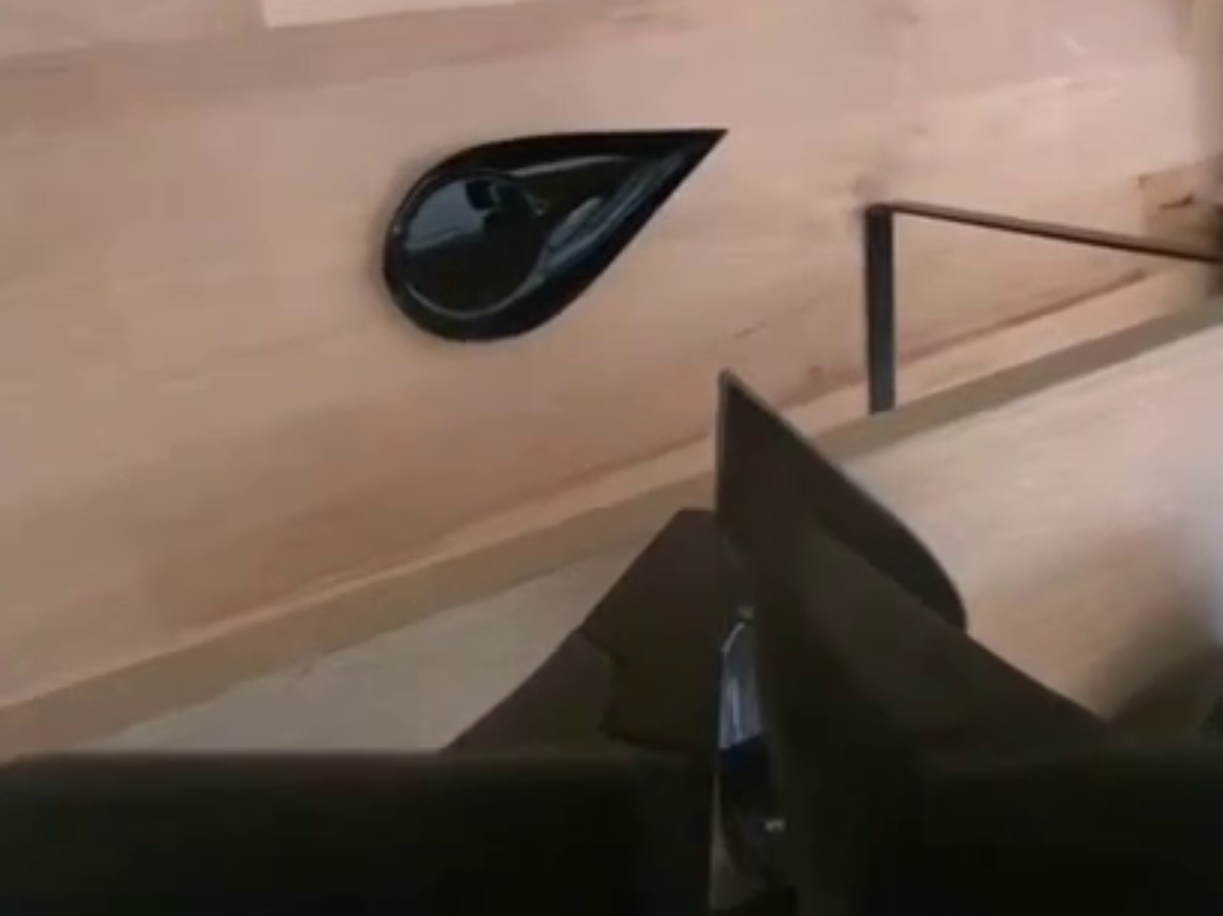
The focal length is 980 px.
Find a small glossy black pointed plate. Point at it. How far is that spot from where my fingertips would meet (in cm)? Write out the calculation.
Where the fingertips would meet: pixel (742, 548), depth ≈ 10.9 cm
Small glossy black pointed plate: pixel (521, 214), depth ≈ 25.8 cm
Forward = object depth - fingertip depth = 25.8 - 10.9 = 14.9 cm
Right of the fingertips ≈ -4.4 cm
Down from the fingertips ≈ -6.3 cm
Total distance = √(forward² + right² + down²) = √(14.9² + (-4.4)² + (-6.3)²) = 16.8 cm
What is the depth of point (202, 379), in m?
0.235
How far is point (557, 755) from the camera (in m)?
0.036
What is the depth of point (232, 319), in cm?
23.6
